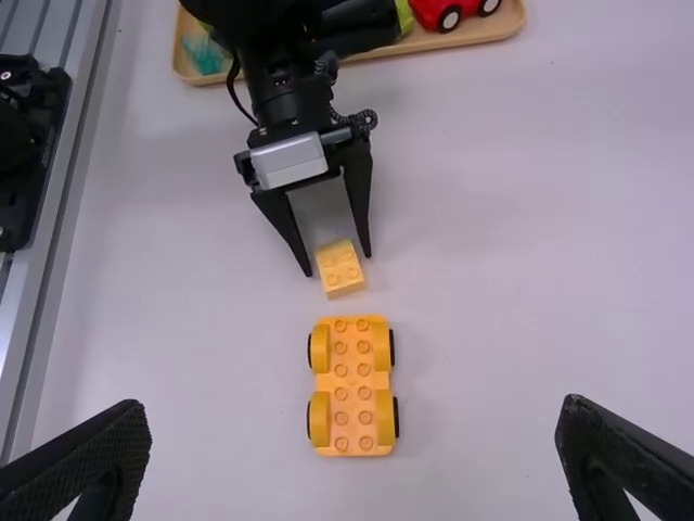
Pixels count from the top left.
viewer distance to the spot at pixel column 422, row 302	0.331 m
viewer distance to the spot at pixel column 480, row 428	0.290 m
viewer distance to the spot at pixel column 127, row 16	0.514 m
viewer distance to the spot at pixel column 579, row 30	0.430 m
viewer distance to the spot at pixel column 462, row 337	0.317 m
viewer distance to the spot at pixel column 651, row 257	0.327 m
